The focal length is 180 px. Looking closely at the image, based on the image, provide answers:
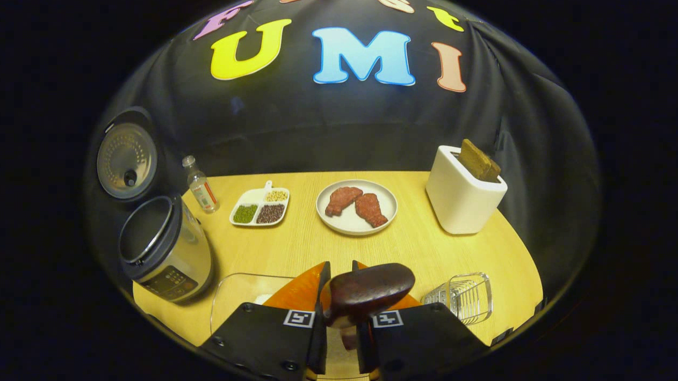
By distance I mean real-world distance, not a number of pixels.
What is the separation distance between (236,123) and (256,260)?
0.520 m

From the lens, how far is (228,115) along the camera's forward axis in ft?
1.541

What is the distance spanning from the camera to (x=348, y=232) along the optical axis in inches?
13.29

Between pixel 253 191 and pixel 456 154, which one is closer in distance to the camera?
pixel 456 154

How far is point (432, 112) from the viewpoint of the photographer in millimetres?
531

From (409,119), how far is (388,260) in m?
0.543

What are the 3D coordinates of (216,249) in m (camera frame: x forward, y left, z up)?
(0.315, 0.298, -0.161)

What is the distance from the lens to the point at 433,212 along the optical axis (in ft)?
1.304

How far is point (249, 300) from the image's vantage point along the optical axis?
8.48 inches

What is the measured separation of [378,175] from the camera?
57.2 centimetres

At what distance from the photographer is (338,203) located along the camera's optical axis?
16.53 inches

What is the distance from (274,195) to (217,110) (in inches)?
17.42

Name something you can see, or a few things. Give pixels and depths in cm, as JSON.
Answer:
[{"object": "chopstick holder", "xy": [463, 297], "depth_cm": 18.7}, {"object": "wooden spoon", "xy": [370, 291], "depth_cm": 5.7}]

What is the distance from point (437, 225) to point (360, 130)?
1.401ft

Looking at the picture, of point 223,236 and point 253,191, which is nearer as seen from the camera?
point 223,236

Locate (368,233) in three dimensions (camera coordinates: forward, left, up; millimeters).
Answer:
(338, -61, -100)

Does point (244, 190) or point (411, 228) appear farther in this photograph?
point (244, 190)

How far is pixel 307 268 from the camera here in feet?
0.946
